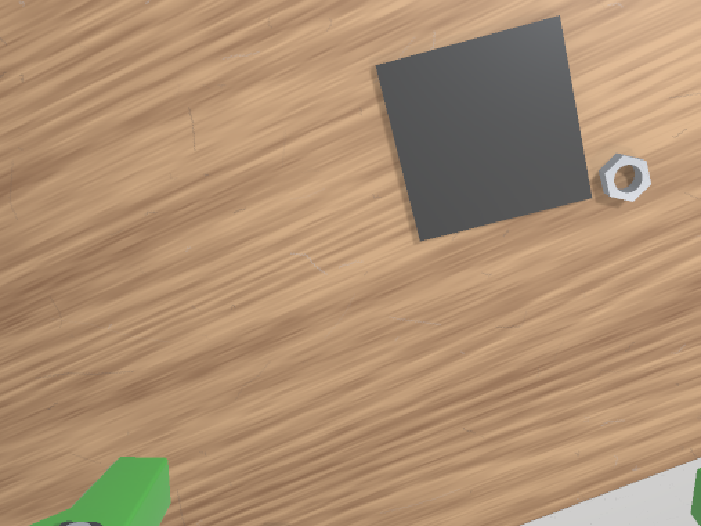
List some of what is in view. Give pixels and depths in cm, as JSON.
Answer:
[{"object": "tile", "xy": [487, 129], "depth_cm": 31.2}, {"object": "nut", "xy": [636, 184], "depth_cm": 31.4}]

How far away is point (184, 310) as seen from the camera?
1.145 feet

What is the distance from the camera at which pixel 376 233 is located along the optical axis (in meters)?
0.333

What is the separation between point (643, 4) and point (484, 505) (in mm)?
262

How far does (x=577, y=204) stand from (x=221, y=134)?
0.170m

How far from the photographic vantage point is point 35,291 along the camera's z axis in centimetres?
35.0

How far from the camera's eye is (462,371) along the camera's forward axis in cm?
35.0

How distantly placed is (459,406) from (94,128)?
224 millimetres

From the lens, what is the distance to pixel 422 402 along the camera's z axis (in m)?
0.356

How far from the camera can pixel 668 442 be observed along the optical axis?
0.355 m

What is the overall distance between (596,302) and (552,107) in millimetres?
99

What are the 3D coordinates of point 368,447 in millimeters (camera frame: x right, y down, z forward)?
(10, 98, 365)

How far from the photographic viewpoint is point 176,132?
0.325 metres

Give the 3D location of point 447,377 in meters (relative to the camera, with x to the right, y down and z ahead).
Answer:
(0.050, 0.059, 0.352)

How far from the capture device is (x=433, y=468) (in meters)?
0.366
